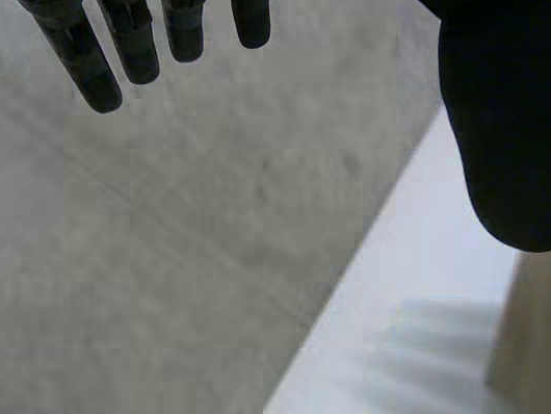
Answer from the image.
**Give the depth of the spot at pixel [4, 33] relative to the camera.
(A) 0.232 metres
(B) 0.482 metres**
B

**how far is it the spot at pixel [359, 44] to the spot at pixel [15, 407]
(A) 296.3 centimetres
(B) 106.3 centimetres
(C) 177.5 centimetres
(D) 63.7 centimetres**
D

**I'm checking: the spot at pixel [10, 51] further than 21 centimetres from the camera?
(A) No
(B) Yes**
B

